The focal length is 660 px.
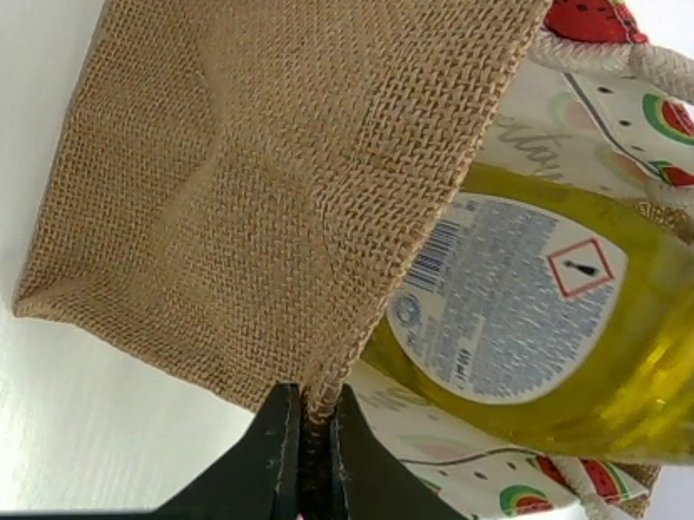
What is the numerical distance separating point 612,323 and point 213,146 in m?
0.140

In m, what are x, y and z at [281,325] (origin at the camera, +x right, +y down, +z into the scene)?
(-0.015, 0.015, 0.144)

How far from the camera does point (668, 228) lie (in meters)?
0.255

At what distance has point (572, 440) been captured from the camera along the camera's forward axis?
0.729ft

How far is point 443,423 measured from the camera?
23.7 centimetres

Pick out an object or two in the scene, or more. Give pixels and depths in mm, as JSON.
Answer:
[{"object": "yellow-amber bottle", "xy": [567, 333], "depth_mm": 221}, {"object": "burlap wall", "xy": [266, 132], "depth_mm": 151}]

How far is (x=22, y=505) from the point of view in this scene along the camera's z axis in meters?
0.227

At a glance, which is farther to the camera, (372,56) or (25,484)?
(25,484)

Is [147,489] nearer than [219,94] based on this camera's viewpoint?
No

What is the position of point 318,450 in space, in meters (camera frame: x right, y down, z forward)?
(-0.005, 0.030, 0.101)

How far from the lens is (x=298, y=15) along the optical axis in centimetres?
16.0

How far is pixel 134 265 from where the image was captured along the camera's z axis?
19.7cm

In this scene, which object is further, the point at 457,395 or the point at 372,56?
the point at 457,395

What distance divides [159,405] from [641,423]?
18.0 cm

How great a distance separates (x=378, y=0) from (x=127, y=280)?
0.359ft

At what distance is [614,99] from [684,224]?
9.6cm

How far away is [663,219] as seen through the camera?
258 millimetres

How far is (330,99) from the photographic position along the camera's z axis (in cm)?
14.1
